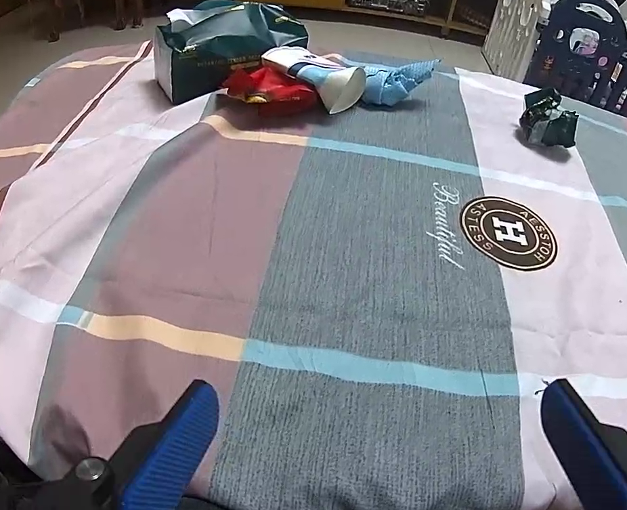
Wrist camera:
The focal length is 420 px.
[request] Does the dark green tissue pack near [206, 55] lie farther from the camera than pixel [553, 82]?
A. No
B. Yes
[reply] A
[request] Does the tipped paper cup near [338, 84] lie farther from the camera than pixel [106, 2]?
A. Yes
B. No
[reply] B
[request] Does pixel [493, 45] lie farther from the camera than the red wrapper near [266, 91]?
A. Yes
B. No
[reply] A
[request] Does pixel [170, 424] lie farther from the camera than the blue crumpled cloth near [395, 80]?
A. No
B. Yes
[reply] A
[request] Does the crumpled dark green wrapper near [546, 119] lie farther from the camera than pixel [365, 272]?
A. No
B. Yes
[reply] B
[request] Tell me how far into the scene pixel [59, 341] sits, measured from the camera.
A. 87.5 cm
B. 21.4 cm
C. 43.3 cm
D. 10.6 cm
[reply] B
